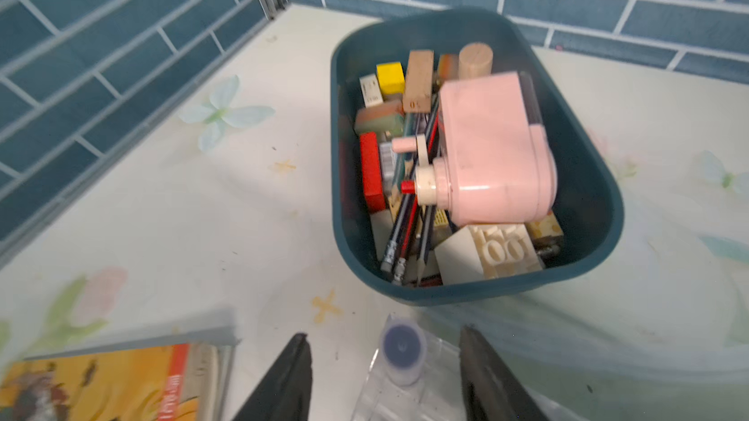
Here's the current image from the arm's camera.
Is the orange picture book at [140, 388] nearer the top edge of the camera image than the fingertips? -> No.
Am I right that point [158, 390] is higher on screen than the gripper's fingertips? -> No.
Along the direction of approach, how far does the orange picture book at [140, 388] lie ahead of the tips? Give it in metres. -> Around 0.042 metres to go.
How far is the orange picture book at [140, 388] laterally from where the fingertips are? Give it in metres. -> That's 0.140 metres left.
